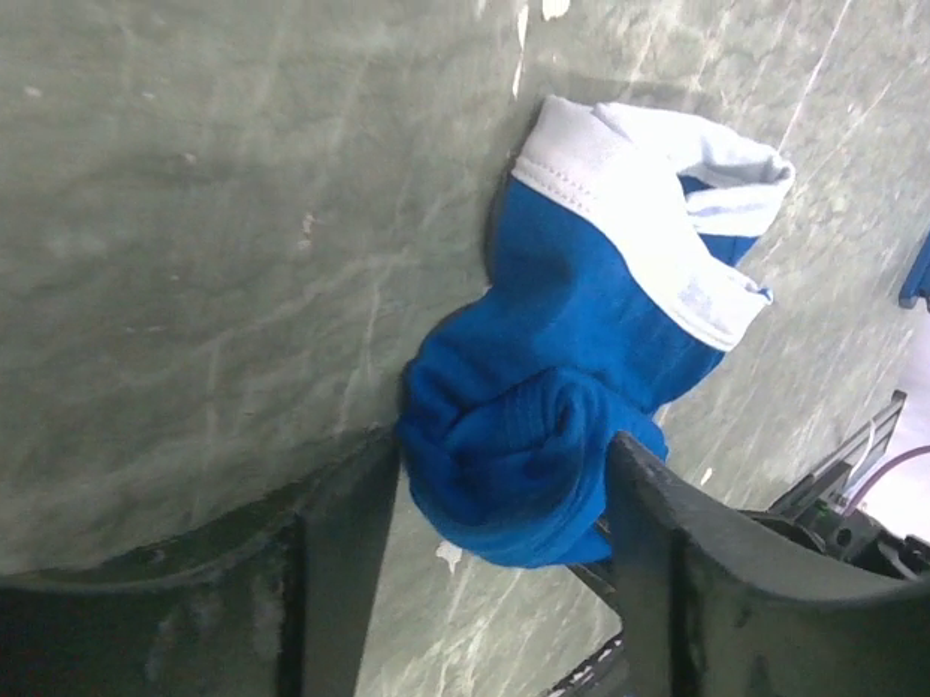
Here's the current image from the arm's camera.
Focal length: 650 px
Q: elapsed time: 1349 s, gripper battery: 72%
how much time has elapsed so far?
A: 1349 seconds have elapsed.
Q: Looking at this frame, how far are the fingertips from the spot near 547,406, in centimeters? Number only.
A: 1.6
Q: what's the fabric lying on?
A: a scuffed grey-green surface
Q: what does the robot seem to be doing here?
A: picking up or handling a cloth
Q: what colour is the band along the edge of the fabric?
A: the band is white.
